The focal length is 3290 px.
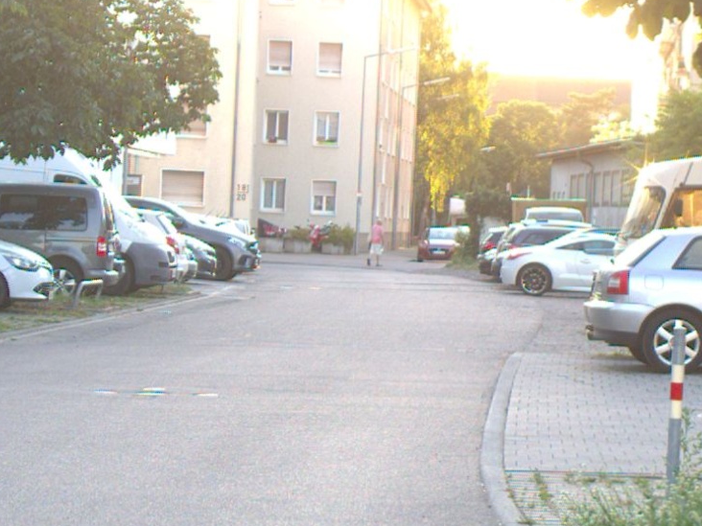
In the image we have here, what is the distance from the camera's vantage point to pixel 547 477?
2010 cm

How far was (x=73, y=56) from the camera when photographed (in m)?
46.5

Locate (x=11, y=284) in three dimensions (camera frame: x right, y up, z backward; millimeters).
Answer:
(-4165, -253, -40227)

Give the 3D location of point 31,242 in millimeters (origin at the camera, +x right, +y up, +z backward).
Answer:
(-4413, 272, -45239)

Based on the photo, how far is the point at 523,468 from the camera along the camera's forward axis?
825 inches

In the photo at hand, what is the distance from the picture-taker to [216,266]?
60238 millimetres

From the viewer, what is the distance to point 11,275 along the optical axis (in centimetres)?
4343

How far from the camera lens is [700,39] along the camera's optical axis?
12.1 m

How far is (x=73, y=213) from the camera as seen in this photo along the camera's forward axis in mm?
49940

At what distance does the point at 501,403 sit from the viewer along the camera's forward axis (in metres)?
27.8

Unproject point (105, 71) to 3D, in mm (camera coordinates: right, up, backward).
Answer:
(-3473, 2691, -46376)

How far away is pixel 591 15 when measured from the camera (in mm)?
11746
